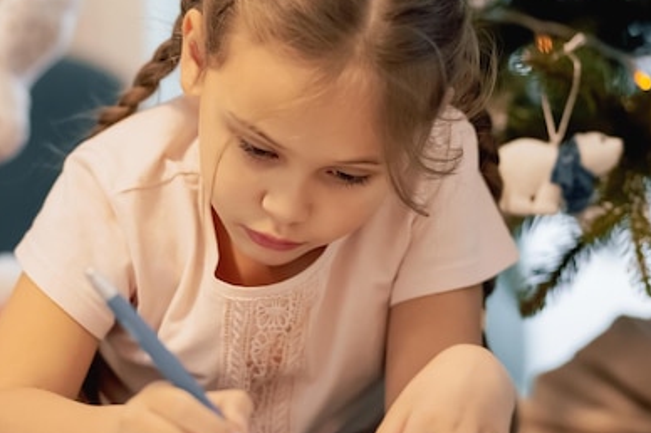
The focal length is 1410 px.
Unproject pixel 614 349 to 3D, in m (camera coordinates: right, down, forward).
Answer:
(0.22, 0.10, 1.11)

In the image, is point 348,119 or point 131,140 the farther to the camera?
point 131,140

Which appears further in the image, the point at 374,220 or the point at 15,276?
the point at 15,276

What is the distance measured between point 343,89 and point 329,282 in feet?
0.66

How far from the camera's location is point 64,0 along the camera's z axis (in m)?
1.28

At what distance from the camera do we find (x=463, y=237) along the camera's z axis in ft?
2.92

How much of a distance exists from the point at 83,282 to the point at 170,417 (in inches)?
7.7

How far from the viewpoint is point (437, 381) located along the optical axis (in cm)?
72

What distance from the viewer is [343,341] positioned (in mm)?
886

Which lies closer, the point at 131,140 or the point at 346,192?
the point at 346,192

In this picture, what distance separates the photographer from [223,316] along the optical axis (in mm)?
856

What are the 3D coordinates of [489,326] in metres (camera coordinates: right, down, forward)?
(0.21, 0.14, 1.79)

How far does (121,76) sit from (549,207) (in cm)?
116

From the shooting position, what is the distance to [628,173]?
1.01 m

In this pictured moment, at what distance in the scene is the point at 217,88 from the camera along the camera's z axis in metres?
0.75

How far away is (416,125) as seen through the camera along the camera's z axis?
744 mm

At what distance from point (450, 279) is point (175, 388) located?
276 mm

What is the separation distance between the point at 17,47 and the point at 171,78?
363mm

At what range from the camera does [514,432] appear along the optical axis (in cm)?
102

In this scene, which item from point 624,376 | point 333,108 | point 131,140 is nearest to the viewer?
point 333,108

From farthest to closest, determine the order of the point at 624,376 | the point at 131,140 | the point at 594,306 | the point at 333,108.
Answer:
the point at 594,306 → the point at 624,376 → the point at 131,140 → the point at 333,108

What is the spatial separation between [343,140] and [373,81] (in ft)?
0.11

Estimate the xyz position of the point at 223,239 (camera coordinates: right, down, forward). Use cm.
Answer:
(-6, 1, 87)
